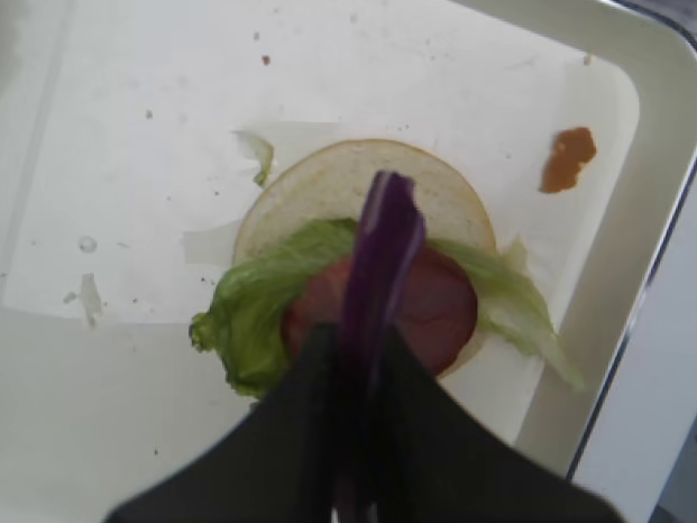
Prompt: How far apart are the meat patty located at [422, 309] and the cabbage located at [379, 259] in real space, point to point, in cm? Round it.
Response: Around 7 centimetres.

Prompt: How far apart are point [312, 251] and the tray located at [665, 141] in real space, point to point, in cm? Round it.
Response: Around 13 centimetres.

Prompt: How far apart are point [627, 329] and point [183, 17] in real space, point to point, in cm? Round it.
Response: Around 18 centimetres.

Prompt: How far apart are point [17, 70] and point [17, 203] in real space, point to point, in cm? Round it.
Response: Around 4 centimetres.

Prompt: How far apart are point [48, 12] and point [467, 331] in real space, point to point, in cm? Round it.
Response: Around 17 centimetres.

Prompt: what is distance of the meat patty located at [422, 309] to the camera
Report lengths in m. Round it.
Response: Around 0.17 metres.

